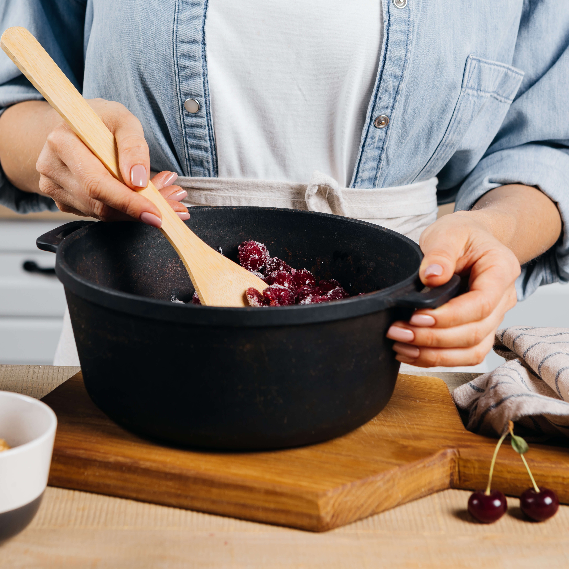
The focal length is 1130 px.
the denim cuff at pixel (555, 187) depth from viewpoint - 980 millimetres
the cherry pair with stems at pixel (528, 499) camera distance - 717 millimetres
closer: the wooden spoon or the black cast iron pot - The black cast iron pot
the spot at (349, 283) ↔ the cherry pair with stems at pixel (528, 499) distance - 240 millimetres
sensor-to-spot at (286, 228) distance - 903 millimetres
estimated depth of the spot at (280, 227) - 905 millimetres
